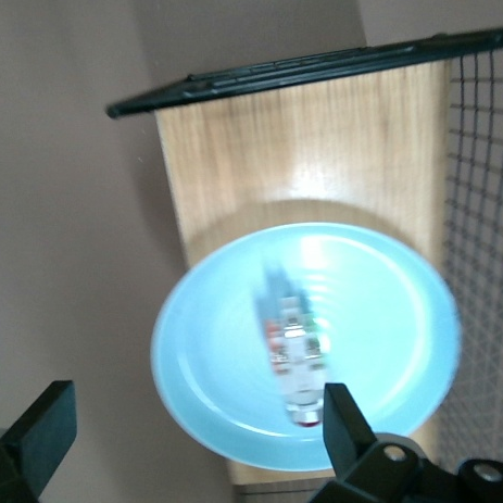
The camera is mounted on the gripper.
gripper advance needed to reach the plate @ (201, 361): 11 centimetres.
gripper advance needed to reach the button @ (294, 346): 7 centimetres.
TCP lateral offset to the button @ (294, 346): Right by 5 centimetres.
